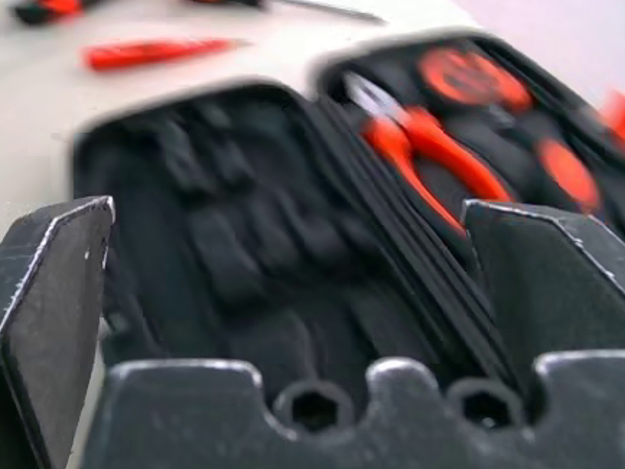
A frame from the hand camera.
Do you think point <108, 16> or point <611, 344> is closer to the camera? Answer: point <611, 344>
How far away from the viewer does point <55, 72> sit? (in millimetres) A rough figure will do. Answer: 394
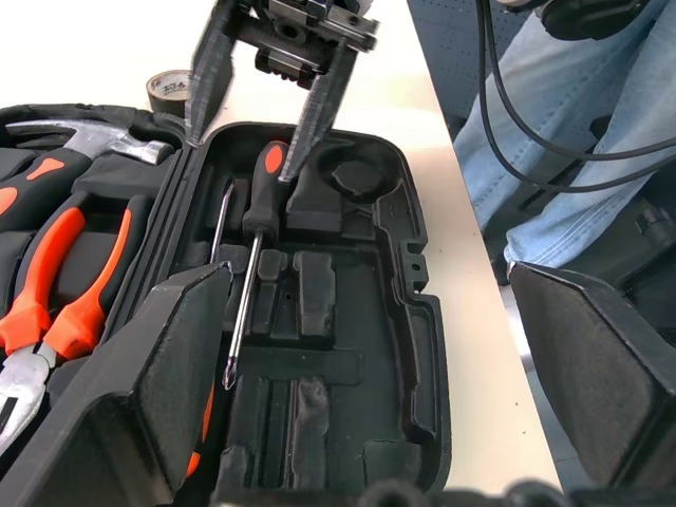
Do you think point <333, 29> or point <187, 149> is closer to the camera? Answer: point <333, 29>
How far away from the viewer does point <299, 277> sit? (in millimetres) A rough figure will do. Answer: 221
